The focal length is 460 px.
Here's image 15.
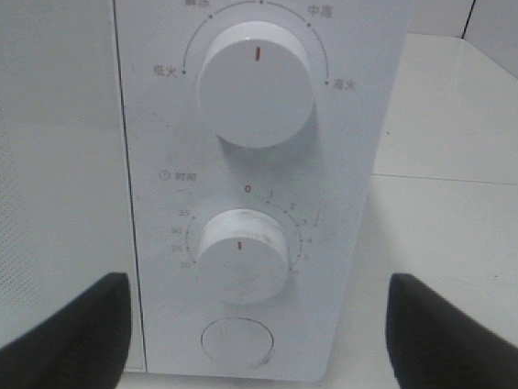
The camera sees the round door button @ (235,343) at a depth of 23 cm.
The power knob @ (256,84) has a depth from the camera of 14 cm.
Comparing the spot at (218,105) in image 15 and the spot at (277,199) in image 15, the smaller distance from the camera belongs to the spot at (218,105) in image 15.
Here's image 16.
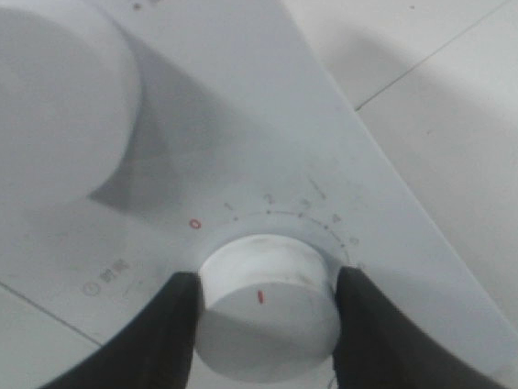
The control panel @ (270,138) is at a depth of 11 cm.
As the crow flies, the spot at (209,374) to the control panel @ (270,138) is 8 cm.
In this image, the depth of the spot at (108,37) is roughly 8 cm.
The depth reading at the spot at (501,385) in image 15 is 7 cm.
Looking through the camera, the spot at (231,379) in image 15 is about 26 cm away.
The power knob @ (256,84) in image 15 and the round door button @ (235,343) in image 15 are 14 cm apart.
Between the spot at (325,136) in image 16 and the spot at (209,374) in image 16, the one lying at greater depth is the spot at (209,374) in image 16.
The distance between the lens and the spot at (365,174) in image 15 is 17 cm.
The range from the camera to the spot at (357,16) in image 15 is 14 cm.
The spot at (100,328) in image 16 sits 13 cm from the camera.
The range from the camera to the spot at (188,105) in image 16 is 10 cm.
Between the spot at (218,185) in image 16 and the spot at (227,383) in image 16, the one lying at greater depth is the spot at (227,383) in image 16.
